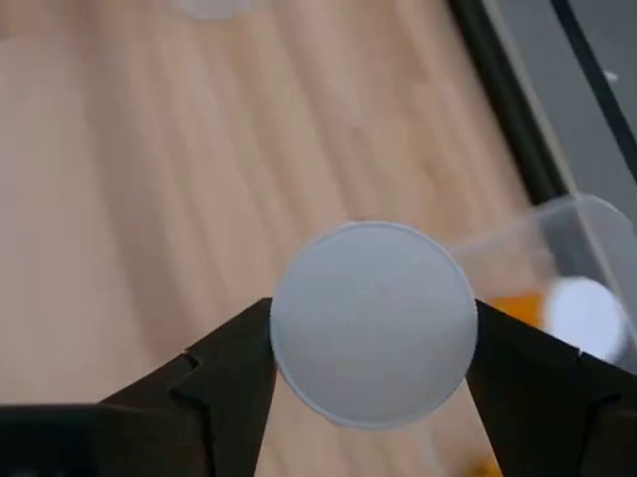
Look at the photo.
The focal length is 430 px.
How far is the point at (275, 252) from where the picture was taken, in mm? Approx. 276 millimetres.
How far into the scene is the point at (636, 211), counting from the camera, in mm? Approx. 1280 millimetres.
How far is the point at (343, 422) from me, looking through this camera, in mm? Approx. 89 millimetres.
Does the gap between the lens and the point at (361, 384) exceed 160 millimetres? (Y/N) N.
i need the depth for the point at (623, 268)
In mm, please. Approx. 308 millimetres.
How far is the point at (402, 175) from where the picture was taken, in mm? Approx. 297 millimetres.
